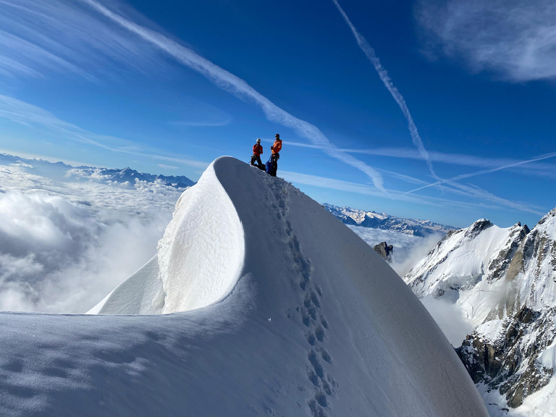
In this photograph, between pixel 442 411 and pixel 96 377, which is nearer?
pixel 96 377

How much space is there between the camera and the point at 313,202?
1664 centimetres

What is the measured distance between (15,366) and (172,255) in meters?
9.30

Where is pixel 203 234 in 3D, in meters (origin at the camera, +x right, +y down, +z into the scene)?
(-2.97, 1.03, 11.95)

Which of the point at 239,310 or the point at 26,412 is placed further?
the point at 239,310

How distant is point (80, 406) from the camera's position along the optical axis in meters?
2.96

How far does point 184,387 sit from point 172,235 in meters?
10.4

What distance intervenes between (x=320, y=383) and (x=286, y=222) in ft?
23.8

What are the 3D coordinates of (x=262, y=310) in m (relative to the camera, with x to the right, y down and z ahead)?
(-0.39, 2.52, 7.41)

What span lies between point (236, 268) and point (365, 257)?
8.95 metres

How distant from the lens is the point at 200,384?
171 inches

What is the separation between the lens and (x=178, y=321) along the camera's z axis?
18.0 feet

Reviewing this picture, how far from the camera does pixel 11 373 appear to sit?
285 centimetres

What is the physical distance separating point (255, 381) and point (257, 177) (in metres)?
11.6

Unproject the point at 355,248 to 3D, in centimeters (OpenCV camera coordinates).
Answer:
(399, 208, 1545)

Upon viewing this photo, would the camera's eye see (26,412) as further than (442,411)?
No

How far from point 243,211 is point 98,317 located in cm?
741

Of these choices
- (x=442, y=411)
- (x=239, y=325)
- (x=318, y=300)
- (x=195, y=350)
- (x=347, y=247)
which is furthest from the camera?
(x=347, y=247)

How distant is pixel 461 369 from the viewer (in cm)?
1533

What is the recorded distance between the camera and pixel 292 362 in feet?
20.9

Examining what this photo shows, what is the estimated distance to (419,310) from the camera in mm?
15617

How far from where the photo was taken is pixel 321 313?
348 inches

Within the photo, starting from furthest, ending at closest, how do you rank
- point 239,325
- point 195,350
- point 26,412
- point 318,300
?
1. point 318,300
2. point 239,325
3. point 195,350
4. point 26,412
